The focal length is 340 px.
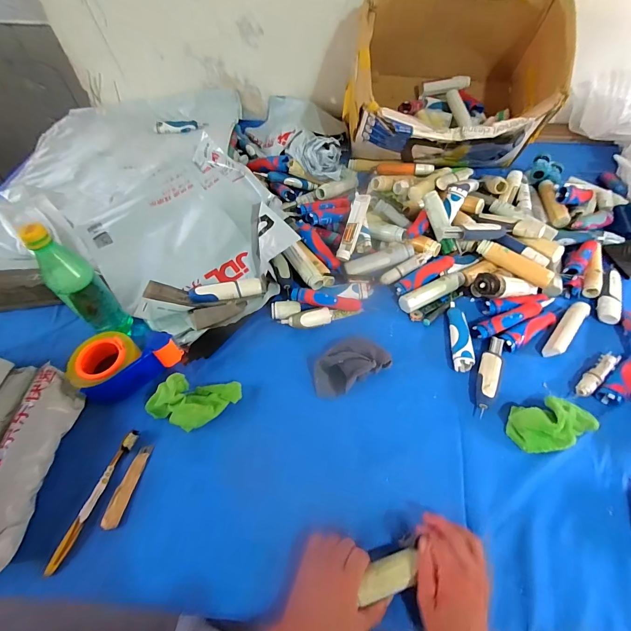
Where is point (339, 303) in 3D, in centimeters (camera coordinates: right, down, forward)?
(4.5, -2.2, 61.8)

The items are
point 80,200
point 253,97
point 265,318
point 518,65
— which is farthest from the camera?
point 253,97

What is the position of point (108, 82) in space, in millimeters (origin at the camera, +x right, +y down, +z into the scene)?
(-621, -699, 1014)

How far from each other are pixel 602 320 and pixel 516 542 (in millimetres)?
442

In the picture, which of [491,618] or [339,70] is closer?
[491,618]

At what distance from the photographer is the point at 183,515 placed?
468 millimetres

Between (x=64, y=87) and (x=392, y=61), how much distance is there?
1.282m

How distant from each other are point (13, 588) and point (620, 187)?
1344 millimetres

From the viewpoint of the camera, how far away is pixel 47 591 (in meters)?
0.418

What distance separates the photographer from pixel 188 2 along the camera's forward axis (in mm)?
862

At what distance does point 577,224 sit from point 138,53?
1.204 meters

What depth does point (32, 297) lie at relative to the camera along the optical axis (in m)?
0.671

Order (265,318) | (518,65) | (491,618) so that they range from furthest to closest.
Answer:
(518,65) > (265,318) > (491,618)

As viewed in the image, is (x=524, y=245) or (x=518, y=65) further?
(x=518, y=65)

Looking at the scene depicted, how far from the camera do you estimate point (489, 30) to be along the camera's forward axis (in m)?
0.830

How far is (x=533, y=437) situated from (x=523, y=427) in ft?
0.059

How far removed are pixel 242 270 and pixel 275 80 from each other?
67.5cm

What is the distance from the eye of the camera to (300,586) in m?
0.397

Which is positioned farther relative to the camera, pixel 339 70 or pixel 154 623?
pixel 339 70

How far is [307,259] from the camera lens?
66.4cm

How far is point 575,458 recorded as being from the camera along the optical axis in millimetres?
499

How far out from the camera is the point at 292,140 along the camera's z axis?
843mm

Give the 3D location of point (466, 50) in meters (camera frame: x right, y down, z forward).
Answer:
(0.391, -0.689, 0.876)
